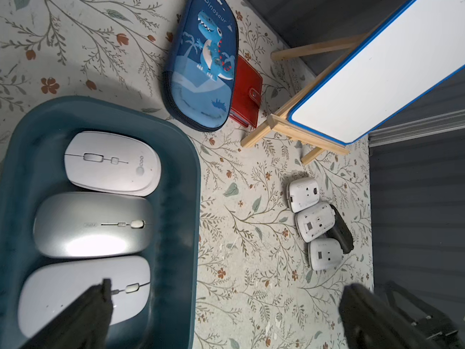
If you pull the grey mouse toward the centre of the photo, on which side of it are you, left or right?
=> Right.
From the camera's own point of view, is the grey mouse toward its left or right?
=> Left.
